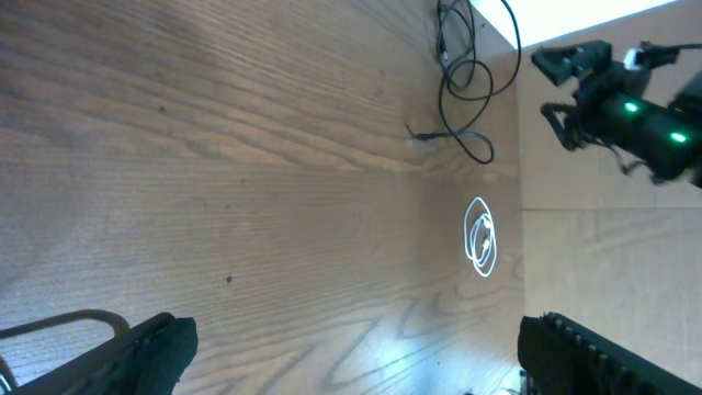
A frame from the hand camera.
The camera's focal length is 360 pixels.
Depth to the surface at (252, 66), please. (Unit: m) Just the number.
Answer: 0.31
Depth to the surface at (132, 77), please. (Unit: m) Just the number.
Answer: 0.24
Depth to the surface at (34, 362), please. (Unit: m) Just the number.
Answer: 0.20
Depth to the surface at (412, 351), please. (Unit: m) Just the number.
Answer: 0.50
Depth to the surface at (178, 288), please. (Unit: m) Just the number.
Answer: 0.26
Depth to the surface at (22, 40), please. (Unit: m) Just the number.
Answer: 0.20
